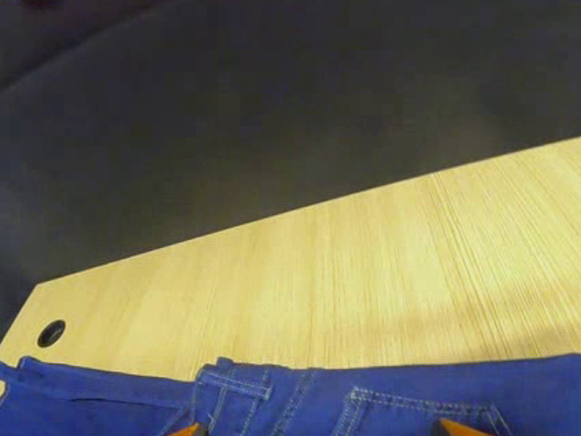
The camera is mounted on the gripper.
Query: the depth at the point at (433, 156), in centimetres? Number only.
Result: 45.0
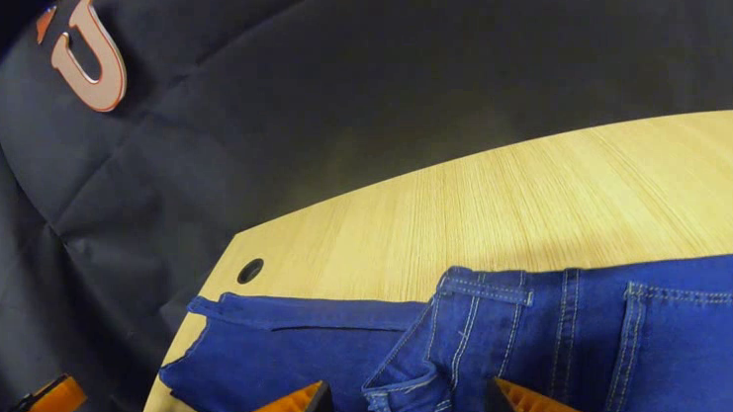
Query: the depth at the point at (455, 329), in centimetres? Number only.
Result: 17.2
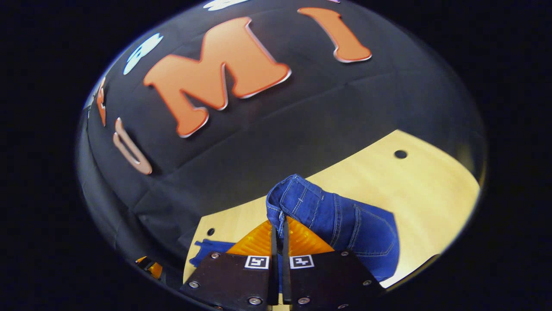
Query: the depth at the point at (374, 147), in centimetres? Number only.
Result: 41.6
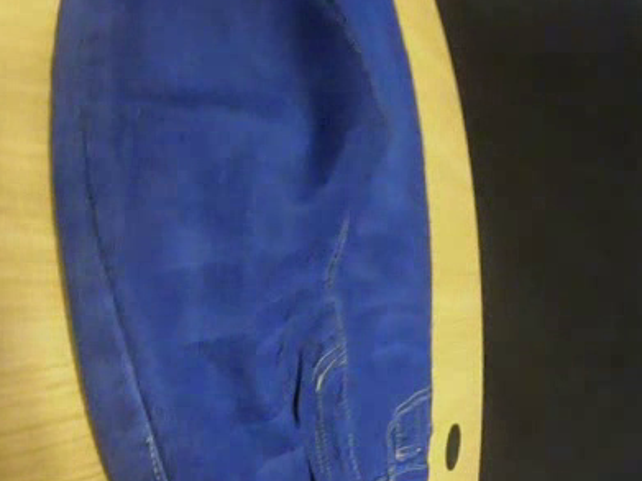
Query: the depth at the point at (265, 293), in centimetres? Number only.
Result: 21.7
